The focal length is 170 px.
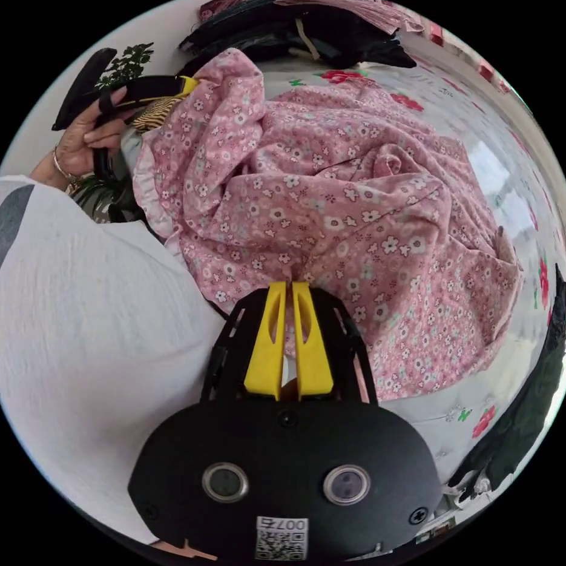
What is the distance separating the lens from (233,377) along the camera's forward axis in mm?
61

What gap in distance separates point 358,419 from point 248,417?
0.114ft

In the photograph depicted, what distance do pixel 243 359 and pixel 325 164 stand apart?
181 millimetres

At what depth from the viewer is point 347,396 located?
53 mm

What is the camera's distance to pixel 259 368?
0.211ft

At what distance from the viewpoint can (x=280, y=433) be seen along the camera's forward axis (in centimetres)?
3.8

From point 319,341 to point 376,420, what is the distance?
42 millimetres

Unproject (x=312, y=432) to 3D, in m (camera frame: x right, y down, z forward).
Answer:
(0.009, 0.044, 0.038)

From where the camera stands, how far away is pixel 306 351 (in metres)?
0.071

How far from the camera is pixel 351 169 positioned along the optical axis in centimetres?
13.9

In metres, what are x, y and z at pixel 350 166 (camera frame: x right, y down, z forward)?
(0.067, -0.116, 0.140)

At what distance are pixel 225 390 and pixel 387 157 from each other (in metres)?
0.222

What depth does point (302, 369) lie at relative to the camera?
64 mm

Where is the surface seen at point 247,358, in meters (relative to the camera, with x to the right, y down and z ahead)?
(-0.015, 0.033, 0.068)

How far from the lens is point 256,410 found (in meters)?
0.045

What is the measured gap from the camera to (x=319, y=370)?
0.205ft
